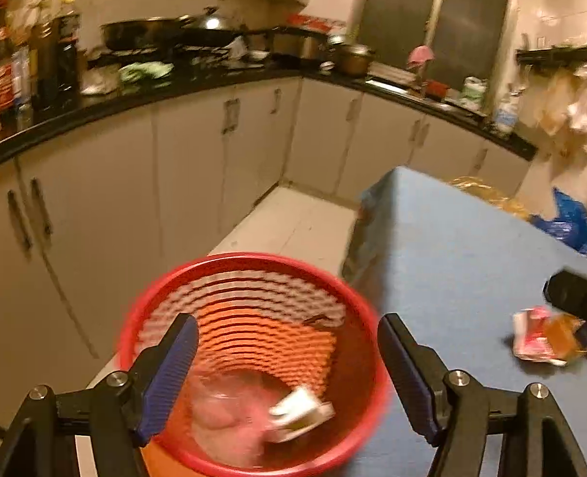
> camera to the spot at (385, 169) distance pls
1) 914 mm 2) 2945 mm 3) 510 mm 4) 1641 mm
4) 1641 mm
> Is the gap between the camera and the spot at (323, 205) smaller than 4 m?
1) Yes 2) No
1) Yes
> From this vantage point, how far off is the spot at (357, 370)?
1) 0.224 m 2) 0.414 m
1) 0.224 m
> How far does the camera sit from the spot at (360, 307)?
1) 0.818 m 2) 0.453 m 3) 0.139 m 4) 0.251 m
4) 0.251 m
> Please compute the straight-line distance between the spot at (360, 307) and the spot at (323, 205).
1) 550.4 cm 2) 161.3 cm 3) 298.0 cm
2) 161.3 cm
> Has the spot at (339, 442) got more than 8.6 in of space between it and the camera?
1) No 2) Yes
1) No
